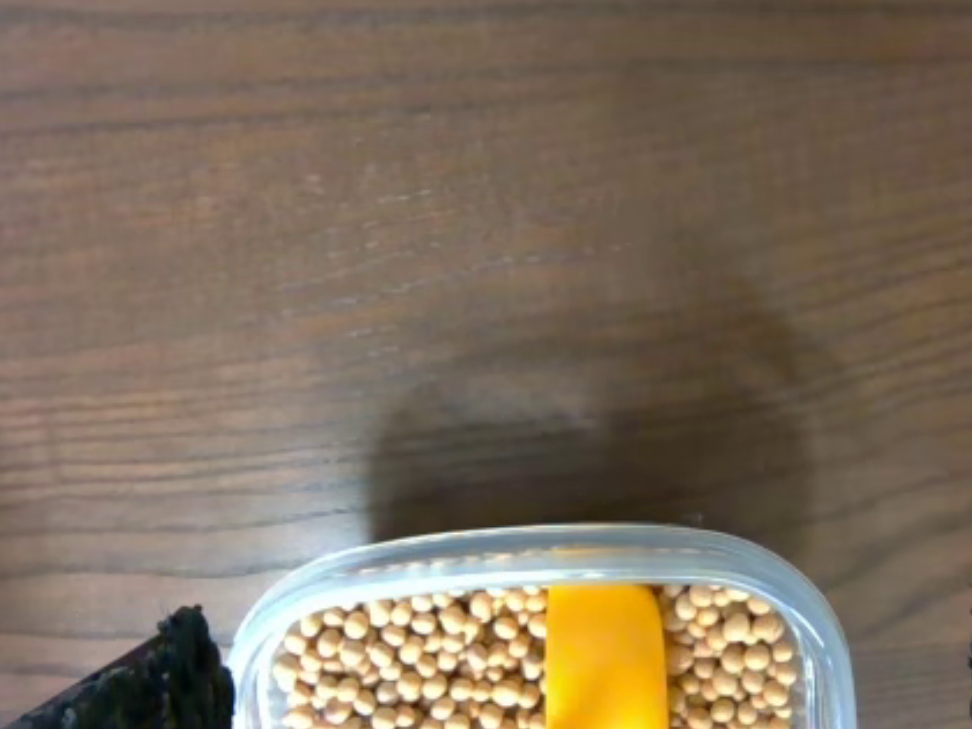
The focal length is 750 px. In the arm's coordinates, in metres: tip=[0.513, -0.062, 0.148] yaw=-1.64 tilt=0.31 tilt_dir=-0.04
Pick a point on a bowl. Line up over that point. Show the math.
Bowl: pixel (561, 554)
Spot straight below the gripper: (579, 439)
Error right in the image: about -0.004 m
Error up in the image: about -0.016 m
Image right, in the arm's axes = (cos(yaw), sin(yaw)) = (cos(-1.64), sin(-1.64)) = (-0.069, -0.998)
Image up, in the arm's axes = (-sin(yaw), cos(yaw)) = (0.998, -0.069)
Move = error right * image right + error up * image up = -0.004 * (-0.069, -0.998) + (-0.016) * (0.998, -0.069) = (-0.016, 0.005) m
Target = tip + move = (0.513, -0.062) + (-0.016, 0.005) = (0.497, -0.057) m
Distance to move = sqrt((-0.016)^2 + 0.005^2) = 0.017 m
Lined up before the move (within 0.02 m)? 0.017 < 0.02, so yes
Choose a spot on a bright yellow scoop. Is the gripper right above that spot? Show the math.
Bright yellow scoop: pixel (607, 646)
Spot straight below the gripper: (579, 439)
Error right in the image: about 0.008 m
Error up in the image: about -0.041 m
Image right, in the arm's axes = (cos(yaw), sin(yaw)) = (cos(-1.64), sin(-1.64)) = (-0.069, -0.998)
Image up, in the arm's axes = (-sin(yaw), cos(yaw)) = (0.998, -0.069)
Move = error right * image right + error up * image up = 0.008 * (-0.069, -0.998) + (-0.041) * (0.998, -0.069) = (-0.041, -0.005) m
Target = tip + move = (0.513, -0.062) + (-0.041, -0.005) = (0.472, -0.067) m
Distance to move = sqrt((-0.041)^2 + (-0.005)^2) = 0.041 m
Lined up (within 0.02 m)? 0.041 >= 0.02, so no
